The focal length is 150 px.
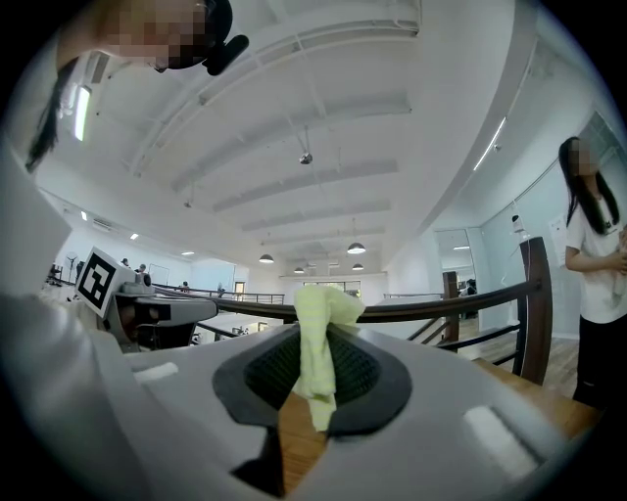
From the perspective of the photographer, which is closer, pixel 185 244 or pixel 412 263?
pixel 412 263

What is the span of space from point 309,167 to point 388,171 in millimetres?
1950

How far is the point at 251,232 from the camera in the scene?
6.136m

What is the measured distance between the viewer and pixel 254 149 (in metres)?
2.613

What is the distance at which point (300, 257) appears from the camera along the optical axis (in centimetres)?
773.3

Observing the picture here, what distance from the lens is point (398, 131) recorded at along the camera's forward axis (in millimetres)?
2209

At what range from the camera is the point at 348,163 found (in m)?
3.201

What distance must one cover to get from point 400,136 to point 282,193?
3311mm

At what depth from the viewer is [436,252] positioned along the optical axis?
2912 millimetres

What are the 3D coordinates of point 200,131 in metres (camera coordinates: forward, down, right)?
(2.032, -2.375, -2.211)

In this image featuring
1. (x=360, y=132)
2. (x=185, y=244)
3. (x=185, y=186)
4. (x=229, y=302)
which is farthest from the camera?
(x=185, y=244)

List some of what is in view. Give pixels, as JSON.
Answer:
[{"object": "cloth", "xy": [315, 346]}]

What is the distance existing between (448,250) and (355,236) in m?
3.542

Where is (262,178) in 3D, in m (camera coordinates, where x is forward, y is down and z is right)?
(3.640, -1.962, -1.349)

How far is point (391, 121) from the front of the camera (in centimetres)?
203.8

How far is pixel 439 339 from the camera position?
1642 millimetres

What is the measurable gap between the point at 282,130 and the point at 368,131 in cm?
165.9

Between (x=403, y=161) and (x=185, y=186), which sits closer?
(x=403, y=161)
